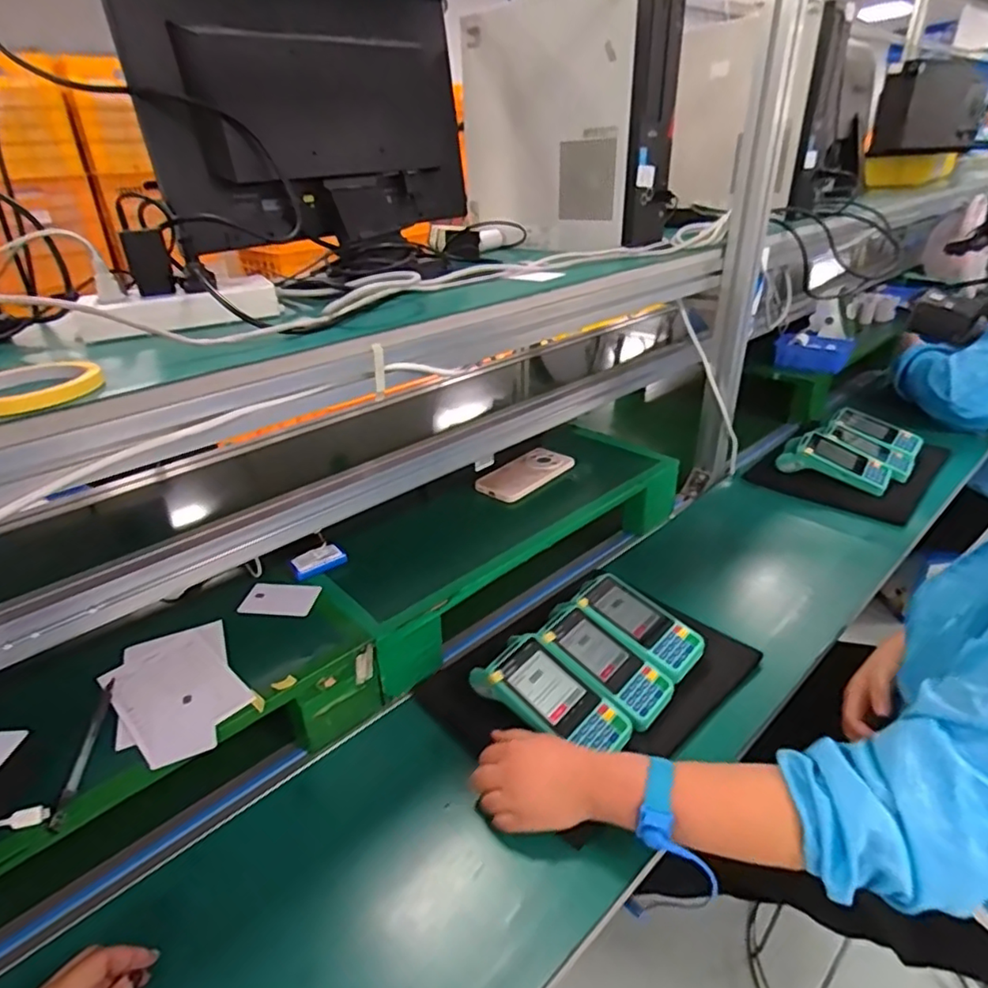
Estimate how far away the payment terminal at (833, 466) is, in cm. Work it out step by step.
Endpoints: (780, 453), (891, 481)
Real size ≈ 20.4 cm
Size in the image = √((891 - 780)² + (481 - 453)²) = 114 px
Focal length ≈ 590 px
Distance = focal length · real size / size in the image = 590 · 20.4 / 114 = 105.6 cm
